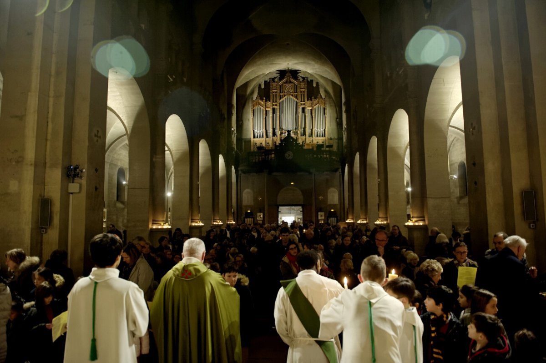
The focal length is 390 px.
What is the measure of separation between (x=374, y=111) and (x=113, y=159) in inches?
520

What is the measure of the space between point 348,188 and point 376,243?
1632 cm

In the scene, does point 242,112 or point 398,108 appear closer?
point 398,108

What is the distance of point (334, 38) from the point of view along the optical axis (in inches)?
842

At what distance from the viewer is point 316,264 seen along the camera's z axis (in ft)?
11.7

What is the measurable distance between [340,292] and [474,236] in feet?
17.8

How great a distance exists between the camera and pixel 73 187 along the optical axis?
7340mm

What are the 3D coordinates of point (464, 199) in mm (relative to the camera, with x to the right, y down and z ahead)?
(9256, 847, 18734)

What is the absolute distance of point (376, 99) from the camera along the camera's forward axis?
50.6 ft

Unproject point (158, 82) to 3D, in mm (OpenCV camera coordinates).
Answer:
(-3590, -3105, 12148)

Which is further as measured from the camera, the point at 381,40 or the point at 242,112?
the point at 242,112

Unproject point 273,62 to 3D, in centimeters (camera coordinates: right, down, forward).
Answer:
(2, -836, 2711)

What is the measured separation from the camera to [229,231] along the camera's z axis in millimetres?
17859

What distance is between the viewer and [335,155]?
2795 cm

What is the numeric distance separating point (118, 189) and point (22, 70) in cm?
1457

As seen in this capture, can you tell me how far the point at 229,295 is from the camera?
3881 millimetres

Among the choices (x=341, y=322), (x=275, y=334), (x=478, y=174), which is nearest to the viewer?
(x=341, y=322)

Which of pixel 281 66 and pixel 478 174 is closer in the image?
pixel 478 174

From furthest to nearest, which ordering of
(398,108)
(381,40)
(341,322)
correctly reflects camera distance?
(381,40)
(398,108)
(341,322)

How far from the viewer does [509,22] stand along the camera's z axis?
6961 mm

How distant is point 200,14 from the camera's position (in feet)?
55.5

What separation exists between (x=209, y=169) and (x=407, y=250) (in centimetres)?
1341

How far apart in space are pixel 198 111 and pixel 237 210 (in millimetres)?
13471
